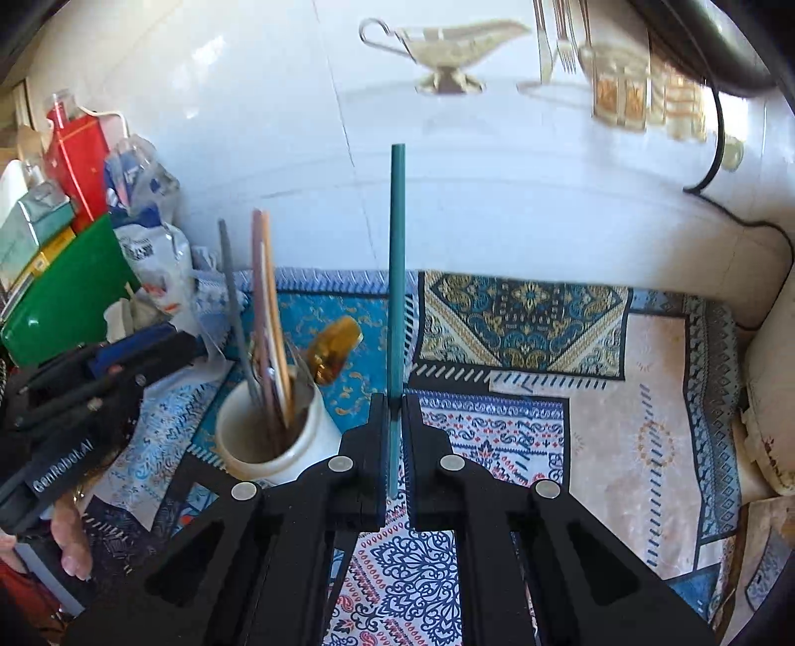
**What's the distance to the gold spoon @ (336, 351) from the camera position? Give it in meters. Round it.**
0.18 m

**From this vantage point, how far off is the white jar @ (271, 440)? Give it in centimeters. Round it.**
24 cm

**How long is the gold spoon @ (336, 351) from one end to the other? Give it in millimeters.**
45 mm

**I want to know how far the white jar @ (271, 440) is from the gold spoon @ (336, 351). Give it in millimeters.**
123 mm

